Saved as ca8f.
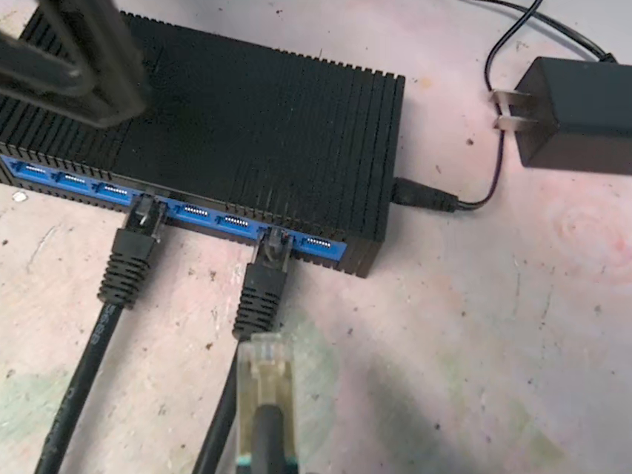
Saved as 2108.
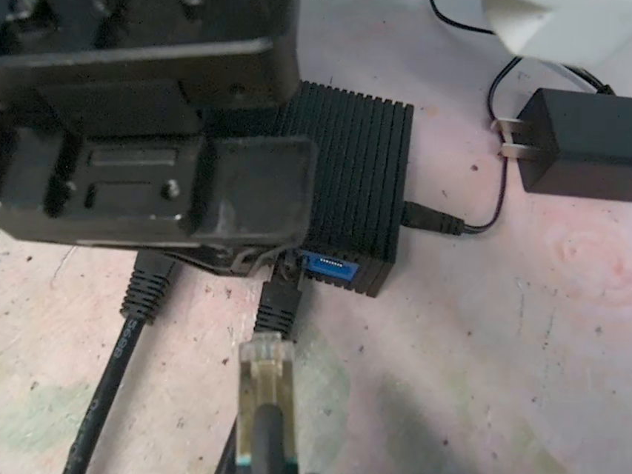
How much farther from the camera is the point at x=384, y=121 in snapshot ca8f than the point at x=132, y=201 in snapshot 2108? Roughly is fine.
9 cm.
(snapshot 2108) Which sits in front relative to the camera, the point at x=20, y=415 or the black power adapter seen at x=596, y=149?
The point at x=20, y=415.
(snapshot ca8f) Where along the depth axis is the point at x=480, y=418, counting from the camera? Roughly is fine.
17 cm.
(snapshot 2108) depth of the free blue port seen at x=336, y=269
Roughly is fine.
18 cm.
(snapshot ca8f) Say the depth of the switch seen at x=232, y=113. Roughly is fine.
17 cm.
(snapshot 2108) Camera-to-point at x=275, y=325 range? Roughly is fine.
16 cm.
